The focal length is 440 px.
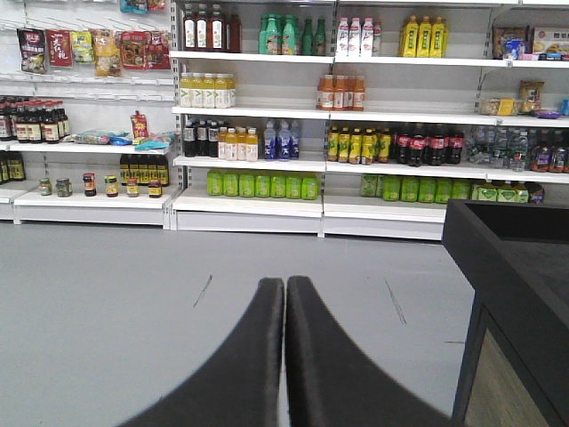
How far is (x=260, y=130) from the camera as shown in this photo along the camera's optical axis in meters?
2.702

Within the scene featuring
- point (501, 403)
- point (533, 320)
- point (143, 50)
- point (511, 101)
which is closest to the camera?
point (533, 320)

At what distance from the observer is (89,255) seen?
226.3cm

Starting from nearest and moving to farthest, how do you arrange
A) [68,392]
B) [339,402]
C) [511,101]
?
[339,402] < [68,392] < [511,101]

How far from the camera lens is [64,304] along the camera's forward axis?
183.4 cm

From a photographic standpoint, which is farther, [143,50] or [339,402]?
[143,50]

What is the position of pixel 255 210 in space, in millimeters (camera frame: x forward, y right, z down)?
(2542, -151, 67)

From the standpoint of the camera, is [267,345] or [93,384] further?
[93,384]

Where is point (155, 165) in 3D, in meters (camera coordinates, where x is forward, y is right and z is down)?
(2.778, -0.795, -0.213)

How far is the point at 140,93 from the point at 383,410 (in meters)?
2.916

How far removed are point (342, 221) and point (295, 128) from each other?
615 millimetres

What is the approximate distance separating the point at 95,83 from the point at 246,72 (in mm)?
941

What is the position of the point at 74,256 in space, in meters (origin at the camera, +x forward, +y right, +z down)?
(2.258, -1.053, 0.294)

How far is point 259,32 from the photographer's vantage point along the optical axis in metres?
2.590

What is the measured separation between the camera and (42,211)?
261.3 cm

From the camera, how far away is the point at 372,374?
73 mm

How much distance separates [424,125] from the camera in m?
2.597

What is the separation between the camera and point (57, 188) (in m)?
2.637

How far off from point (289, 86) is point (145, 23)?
930 millimetres

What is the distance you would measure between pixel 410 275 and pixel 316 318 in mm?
2186

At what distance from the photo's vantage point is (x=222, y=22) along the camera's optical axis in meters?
2.348

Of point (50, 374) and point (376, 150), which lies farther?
point (376, 150)

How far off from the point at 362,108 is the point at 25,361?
6.546ft
